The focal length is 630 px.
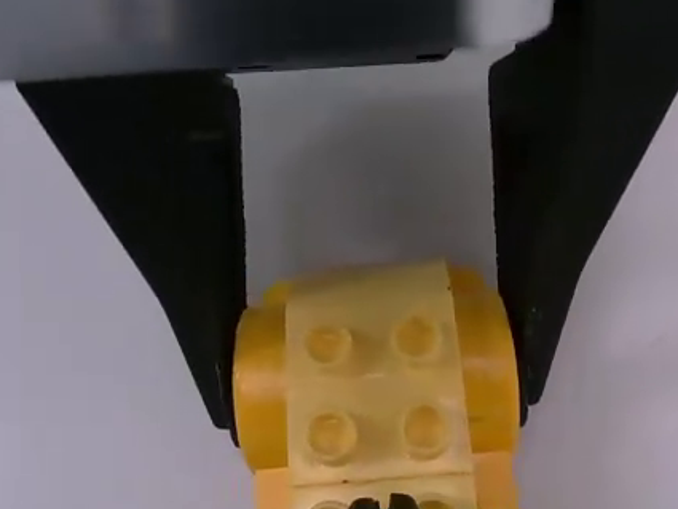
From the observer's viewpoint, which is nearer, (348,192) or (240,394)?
(240,394)

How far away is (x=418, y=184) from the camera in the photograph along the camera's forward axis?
168 mm

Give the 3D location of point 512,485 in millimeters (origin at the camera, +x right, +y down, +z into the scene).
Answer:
(32, 42, 110)

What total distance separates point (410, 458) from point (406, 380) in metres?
0.013

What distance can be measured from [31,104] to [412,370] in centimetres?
7.1

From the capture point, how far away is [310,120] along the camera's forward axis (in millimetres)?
181

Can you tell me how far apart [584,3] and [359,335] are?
0.203 ft

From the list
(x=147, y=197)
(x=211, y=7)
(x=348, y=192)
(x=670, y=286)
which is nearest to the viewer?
(x=211, y=7)

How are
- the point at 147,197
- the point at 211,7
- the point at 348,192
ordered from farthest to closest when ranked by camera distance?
the point at 348,192 > the point at 147,197 > the point at 211,7

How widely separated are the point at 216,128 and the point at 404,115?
0.284 feet

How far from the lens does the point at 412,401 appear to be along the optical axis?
0.103 metres

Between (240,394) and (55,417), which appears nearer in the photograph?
(240,394)

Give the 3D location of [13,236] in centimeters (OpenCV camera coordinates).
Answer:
(-8.7, -0.4, 17.4)

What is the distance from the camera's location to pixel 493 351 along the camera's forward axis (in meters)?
0.108

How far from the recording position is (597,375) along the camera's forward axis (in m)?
0.141

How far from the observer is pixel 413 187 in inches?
6.61

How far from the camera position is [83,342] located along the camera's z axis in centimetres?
15.9

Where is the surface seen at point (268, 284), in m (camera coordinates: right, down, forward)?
(-0.018, 0.008, 0.160)

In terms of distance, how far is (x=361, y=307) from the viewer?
0.113 m

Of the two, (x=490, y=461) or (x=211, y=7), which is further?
(x=490, y=461)

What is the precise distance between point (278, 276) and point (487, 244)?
0.177 ft

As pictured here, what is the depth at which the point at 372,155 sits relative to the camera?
174 millimetres
